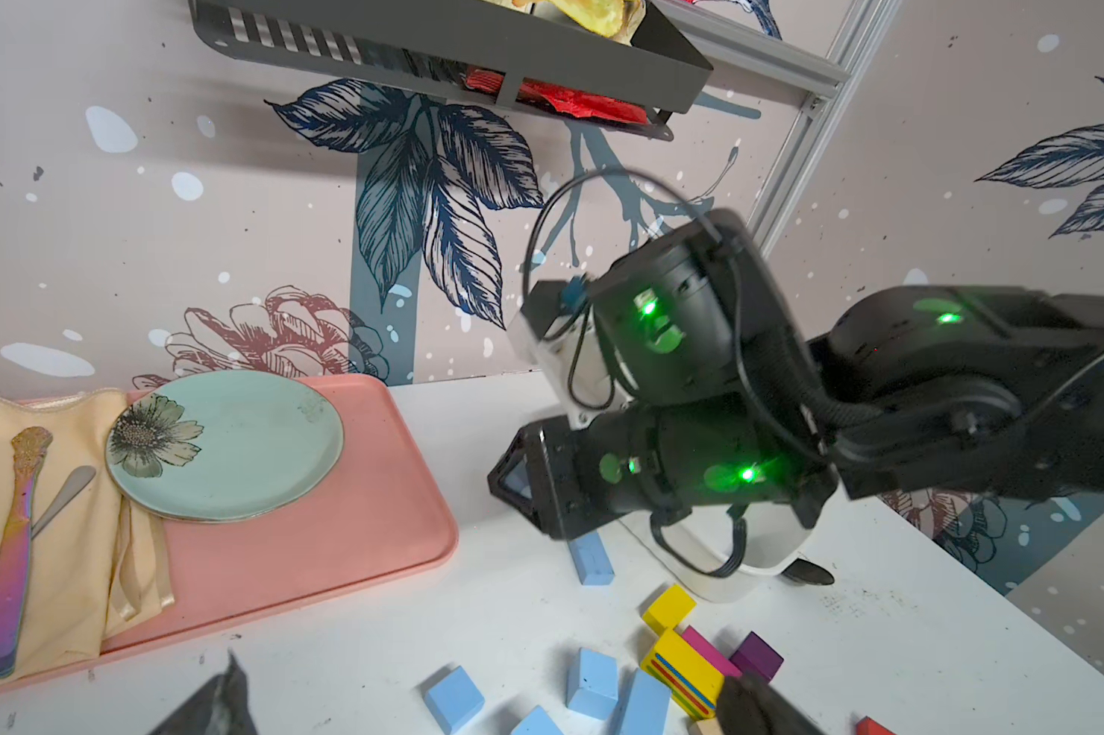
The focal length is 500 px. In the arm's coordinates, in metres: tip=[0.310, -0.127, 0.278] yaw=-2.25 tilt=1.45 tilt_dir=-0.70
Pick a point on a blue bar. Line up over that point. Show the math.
Blue bar: at (589, 555)
Spot straight below the gripper: below the image
Gap right in the image: about 0.158 m
Gap up in the image: about 0.268 m
Image right, in the arm's axes = (cos(yaw), sin(yaw)) = (cos(-2.25), sin(-2.25)) = (-0.628, -0.778)
Image up, in the arm's axes = (-sin(yaw), cos(yaw)) = (0.778, -0.628)
Move = gap right * image right + gap up * image up = 0.158 * (-0.628, -0.778) + 0.268 * (0.778, -0.628) = (0.109, -0.291) m
Target = tip + move = (0.310, -0.127) + (0.109, -0.291) = (0.419, -0.418) m
Distance to move = sqrt(0.109^2 + (-0.291)^2) = 0.311 m
Lined up before the move (within 0.02 m)? 0.311 >= 0.02, so no
